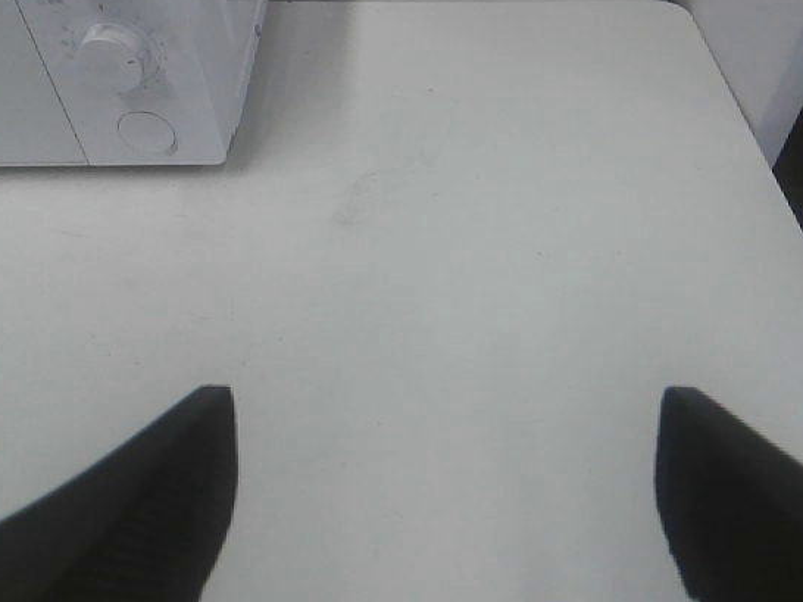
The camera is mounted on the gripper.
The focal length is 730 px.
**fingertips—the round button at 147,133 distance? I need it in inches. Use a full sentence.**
Right now, the round button at 147,133 is 17.1 in from the gripper tips.

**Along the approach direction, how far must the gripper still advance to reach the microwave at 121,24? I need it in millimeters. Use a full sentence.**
To be level with the microwave at 121,24, the gripper must still advance 351 mm.

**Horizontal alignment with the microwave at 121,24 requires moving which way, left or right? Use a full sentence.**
Aligning the TCP with the microwave at 121,24 requires a shift to the left.

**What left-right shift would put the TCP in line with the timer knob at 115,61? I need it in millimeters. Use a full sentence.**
Taken left-right from the claw, the timer knob at 115,61 is located 187 mm to the left.

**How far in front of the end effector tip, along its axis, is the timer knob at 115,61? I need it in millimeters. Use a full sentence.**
In the pointing direction, the distance still to close between the jaws and the timer knob at 115,61 is 342 mm.

